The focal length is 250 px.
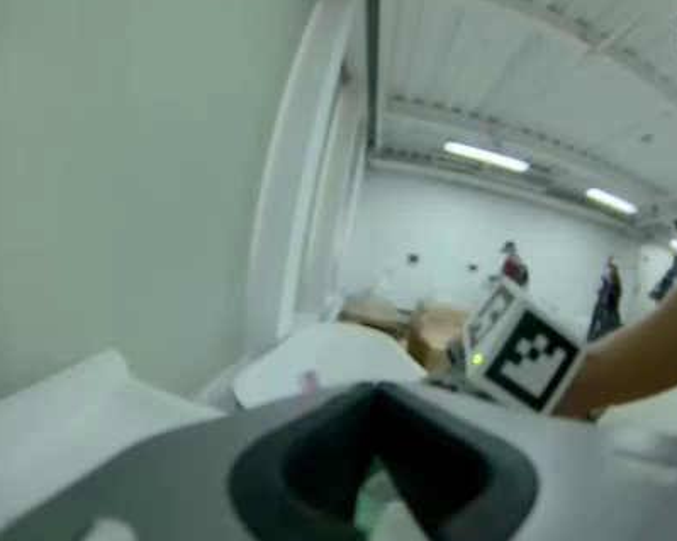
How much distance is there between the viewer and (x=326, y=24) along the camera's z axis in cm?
95.3

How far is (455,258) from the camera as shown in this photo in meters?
3.602

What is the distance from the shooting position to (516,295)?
13.7cm

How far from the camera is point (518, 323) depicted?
12.9 centimetres

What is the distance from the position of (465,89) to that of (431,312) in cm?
219.2

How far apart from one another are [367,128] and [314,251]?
6.203ft

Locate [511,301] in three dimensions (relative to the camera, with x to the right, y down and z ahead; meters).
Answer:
(0.109, 0.021, 0.140)

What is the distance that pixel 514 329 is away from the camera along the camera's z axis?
129 mm

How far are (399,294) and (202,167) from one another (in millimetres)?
3396

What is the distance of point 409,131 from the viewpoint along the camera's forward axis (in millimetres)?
2826

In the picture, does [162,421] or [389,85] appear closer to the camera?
[162,421]

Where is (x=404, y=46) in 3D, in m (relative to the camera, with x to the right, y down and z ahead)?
(0.488, -1.816, 1.589)

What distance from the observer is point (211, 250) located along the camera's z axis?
2.563 ft

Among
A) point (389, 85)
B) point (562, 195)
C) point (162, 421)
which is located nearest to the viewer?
point (162, 421)

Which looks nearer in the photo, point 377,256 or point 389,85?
point 389,85

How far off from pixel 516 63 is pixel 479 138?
1.061m

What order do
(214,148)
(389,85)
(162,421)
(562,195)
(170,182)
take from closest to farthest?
(162,421), (170,182), (214,148), (389,85), (562,195)

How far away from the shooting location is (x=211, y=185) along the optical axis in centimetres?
70.8

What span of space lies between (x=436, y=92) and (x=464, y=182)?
160.1cm

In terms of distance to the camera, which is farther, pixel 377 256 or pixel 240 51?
pixel 377 256

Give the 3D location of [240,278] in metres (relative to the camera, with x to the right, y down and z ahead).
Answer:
(-0.399, 0.036, 1.018)

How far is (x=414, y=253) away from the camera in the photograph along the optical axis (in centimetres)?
365.1

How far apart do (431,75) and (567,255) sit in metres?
3.814
